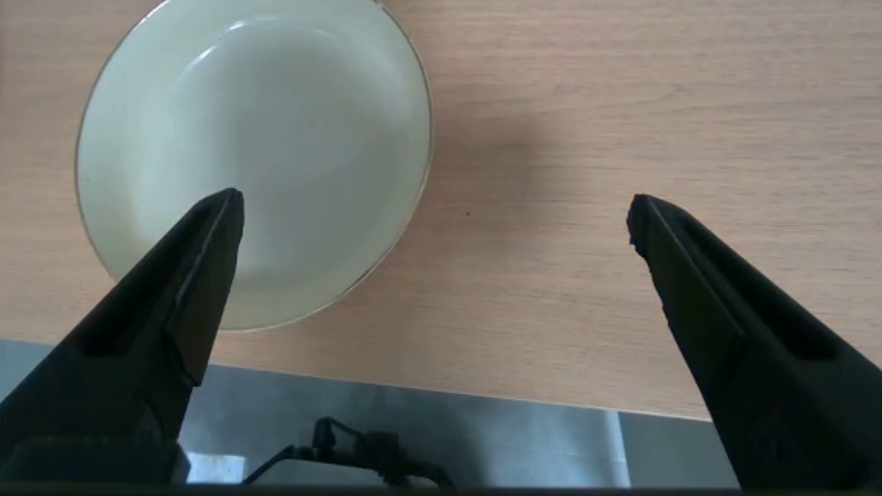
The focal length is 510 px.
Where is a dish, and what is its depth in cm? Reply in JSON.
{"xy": [259, 137], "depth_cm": 22.0}
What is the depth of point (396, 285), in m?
0.20
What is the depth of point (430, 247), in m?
0.20
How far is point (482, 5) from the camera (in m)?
0.22
